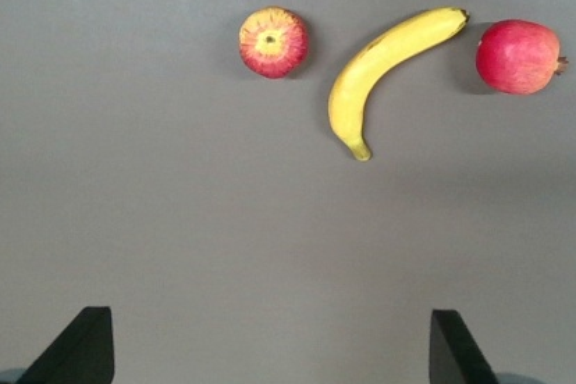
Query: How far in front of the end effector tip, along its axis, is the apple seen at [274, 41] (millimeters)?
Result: 382 millimeters.
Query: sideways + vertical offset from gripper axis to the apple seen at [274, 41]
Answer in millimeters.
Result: Left by 20 millimeters and up by 121 millimeters.
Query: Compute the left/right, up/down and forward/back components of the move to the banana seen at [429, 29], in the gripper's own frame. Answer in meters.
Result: Right by 0.136 meters, up by 0.134 meters and forward by 0.396 meters.
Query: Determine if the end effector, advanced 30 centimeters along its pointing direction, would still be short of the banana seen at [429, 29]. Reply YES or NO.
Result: YES.
